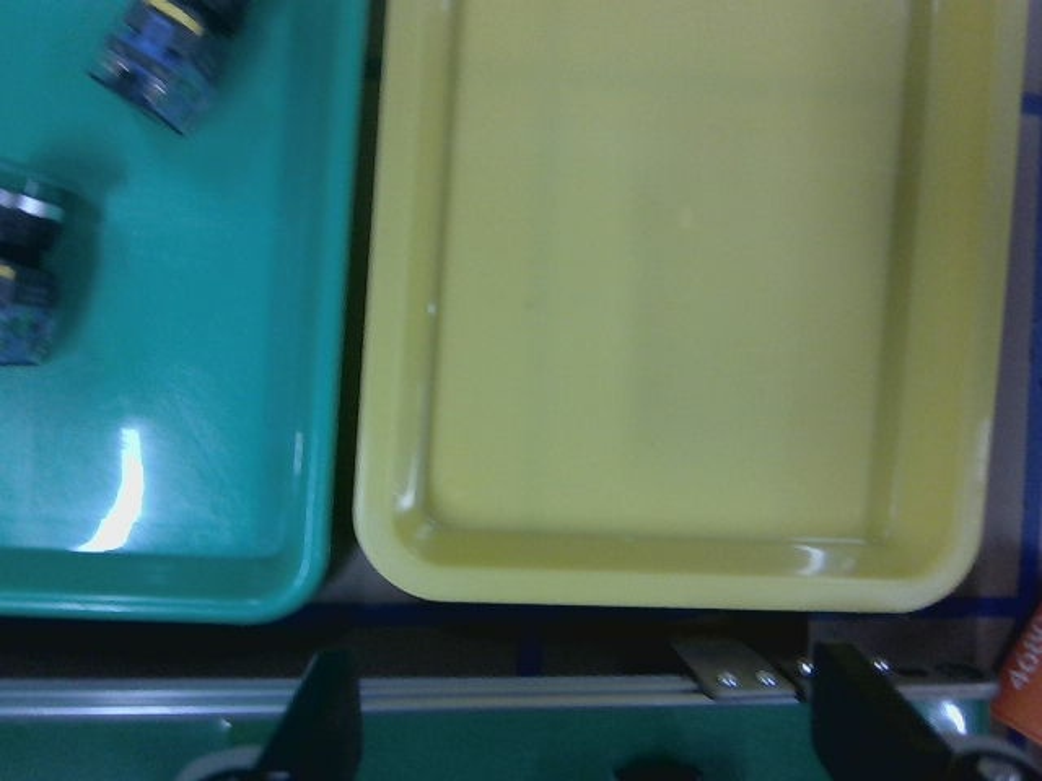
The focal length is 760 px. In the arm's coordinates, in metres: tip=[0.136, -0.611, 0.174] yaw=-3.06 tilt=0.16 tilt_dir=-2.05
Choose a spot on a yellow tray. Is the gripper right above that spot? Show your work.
Yellow tray: pixel (689, 272)
Where the gripper would land: (520, 535)
Gap right in the image ≈ 0.076 m
Gap up in the image ≈ 0.113 m
Image right, in the arm's axes = (cos(yaw), sin(yaw)) = (cos(-3.06), sin(-3.06)) = (-0.997, -0.082)
Image up, in the arm's axes = (-sin(yaw), cos(yaw)) = (0.082, -0.997)
Move = gap right × image right + gap up × image up = 0.076 × (-0.997, -0.082) + 0.113 × (0.082, -0.997) = (-0.067, -0.119) m
Target = tip + move = (0.136, -0.611) + (-0.067, -0.119) = (0.069, -0.730) m
Length of the move = √((-0.067)² + (-0.119)²) = 0.137 m
Lined up (within 0.02 m)? 0.137 ≥ 0.02, so no
